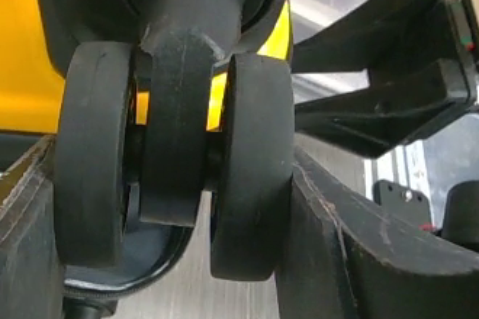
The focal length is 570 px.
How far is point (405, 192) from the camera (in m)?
0.62
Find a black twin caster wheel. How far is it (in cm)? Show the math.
Position in the image: (96, 154)
Opposite edges: (55, 151), (291, 171)
Apparent size = sqrt((291 - 55)**2 + (171 - 151)**2) = 237 px
True size ~ 4.6 cm
Depth = focal length * true size / apparent size = 570 * 4.6 / 237 = 11.1 cm
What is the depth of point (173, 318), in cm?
45.0
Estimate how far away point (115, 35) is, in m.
0.17
